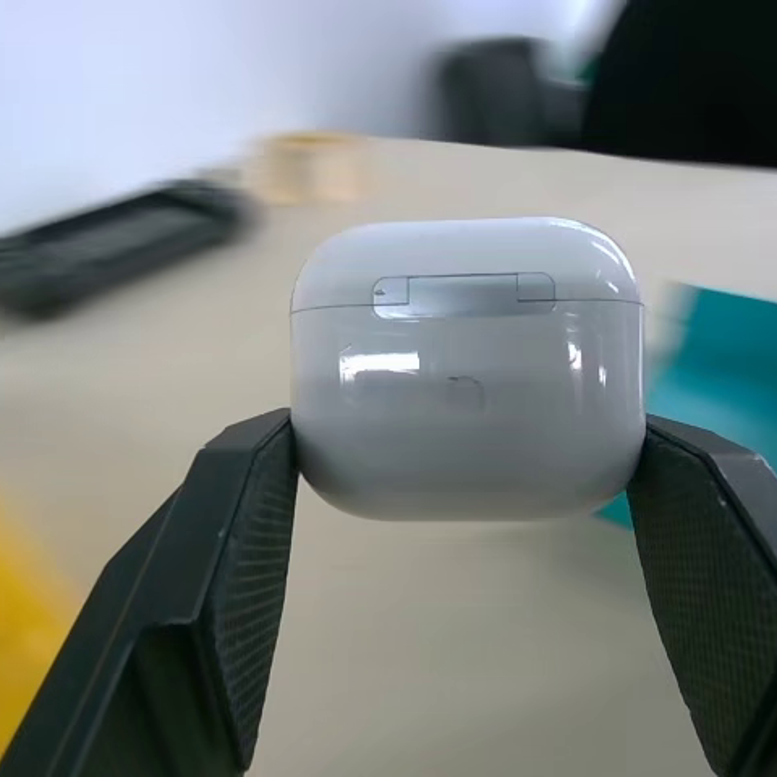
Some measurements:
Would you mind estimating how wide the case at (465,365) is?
Roughly 5.1 centimeters.
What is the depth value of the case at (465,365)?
Depth: 8.8 centimeters.
